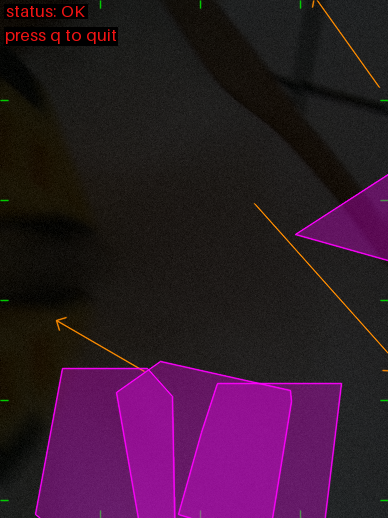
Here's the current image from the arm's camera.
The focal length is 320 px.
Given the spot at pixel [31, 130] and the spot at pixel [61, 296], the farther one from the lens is the spot at pixel [61, 296].
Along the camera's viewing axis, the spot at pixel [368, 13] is 14.2 cm out.
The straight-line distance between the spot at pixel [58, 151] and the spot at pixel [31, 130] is 1.0 cm.
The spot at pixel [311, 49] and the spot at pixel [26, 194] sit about 13.9 cm from each other.
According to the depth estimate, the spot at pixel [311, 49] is 13.8 cm from the camera.
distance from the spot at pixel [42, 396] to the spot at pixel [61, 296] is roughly 2.9 cm
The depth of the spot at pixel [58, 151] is 7.2 cm.
